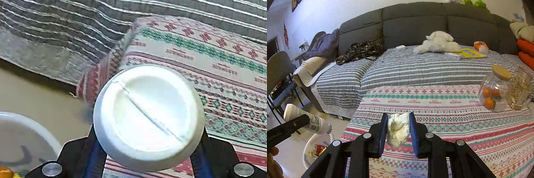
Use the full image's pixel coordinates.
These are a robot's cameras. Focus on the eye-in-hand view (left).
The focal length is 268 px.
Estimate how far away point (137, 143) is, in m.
0.091
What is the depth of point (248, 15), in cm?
44.4
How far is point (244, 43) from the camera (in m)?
0.417
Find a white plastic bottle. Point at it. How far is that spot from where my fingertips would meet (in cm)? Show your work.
Where the fingertips would meet: at (149, 124), depth ≈ 13.1 cm
White plastic bottle: at (149, 117), depth ≈ 9.7 cm
Ahead = object depth − fingertip depth = 9.7 − 13.1 = -3.4 cm
Right of the fingertips ≈ 0.0 cm
Down from the fingertips ≈ -1.2 cm
Straight-line distance = √(ahead² + right² + down²) = √((-3.4)² + 0.0² + (-1.2)²) = 3.6 cm
